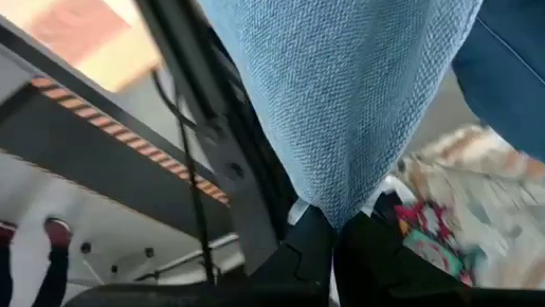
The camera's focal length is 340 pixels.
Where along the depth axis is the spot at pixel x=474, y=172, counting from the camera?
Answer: 67.5 in
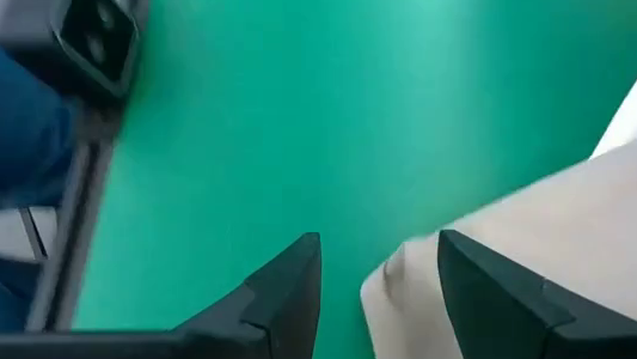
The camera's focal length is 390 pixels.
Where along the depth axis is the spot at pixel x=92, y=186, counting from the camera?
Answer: 7.7 in
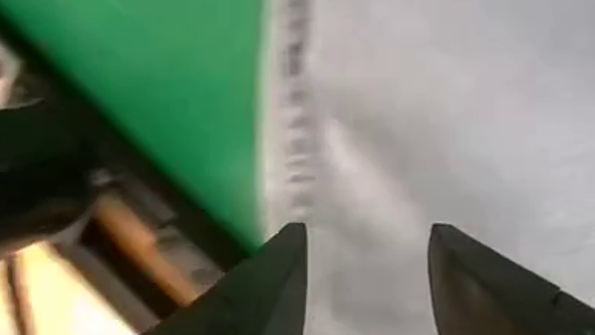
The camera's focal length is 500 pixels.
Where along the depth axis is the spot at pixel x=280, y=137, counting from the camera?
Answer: 8.4 in
